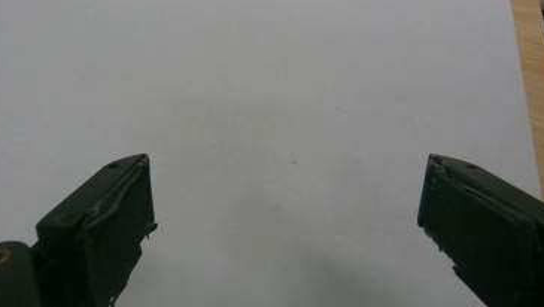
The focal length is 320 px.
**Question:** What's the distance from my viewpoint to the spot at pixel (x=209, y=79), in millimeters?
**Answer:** Approximately 178 millimeters

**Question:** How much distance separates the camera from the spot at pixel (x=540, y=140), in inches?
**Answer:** Approximately 8 inches

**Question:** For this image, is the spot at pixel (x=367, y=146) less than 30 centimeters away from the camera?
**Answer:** Yes

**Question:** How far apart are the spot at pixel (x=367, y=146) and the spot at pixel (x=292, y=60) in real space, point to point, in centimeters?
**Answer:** Approximately 7 centimeters

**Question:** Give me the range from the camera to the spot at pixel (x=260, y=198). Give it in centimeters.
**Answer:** Approximately 14 centimeters

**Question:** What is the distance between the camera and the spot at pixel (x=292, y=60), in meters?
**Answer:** Approximately 0.19 meters

